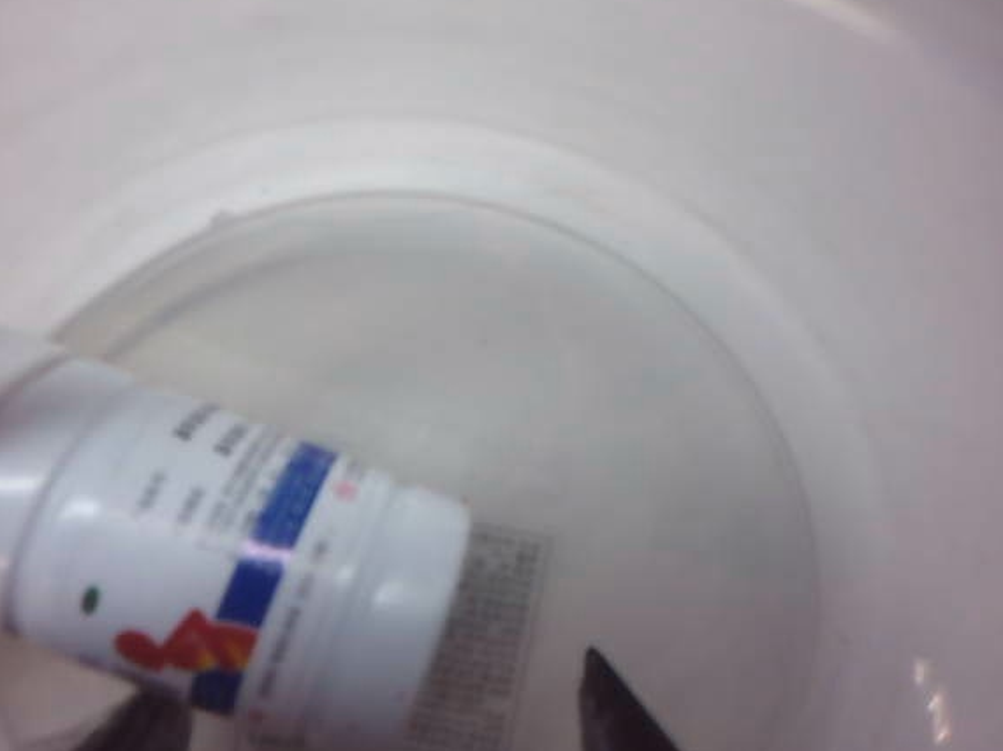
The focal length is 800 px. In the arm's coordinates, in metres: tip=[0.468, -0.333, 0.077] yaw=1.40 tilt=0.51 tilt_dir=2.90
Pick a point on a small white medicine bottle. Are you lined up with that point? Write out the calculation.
Small white medicine bottle: at (183, 561)
Where the gripper would land: (382, 689)
Error right in the image ≈ -0.020 m
Error up in the image ≈ 0.018 m
Image right, in the arm's axes = (cos(yaw), sin(yaw)) = (cos(1.40), sin(1.40)) = (0.170, 0.985)
Image up, in the arm's axes = (-sin(yaw), cos(yaw)) = (-0.985, 0.170)
Move = error right · image right + error up · image up = -0.020 · (0.170, 0.985) + 0.018 · (-0.985, 0.170) = (-0.021, -0.017) m
Goal = tip + move = (0.468, -0.333) + (-0.021, -0.017) = (0.447, -0.350) m
Distance to move = √((-0.021)² + (-0.017)²) = 0.027 m
Lined up (within 0.02 m)? 0.027 ≥ 0.02, so no
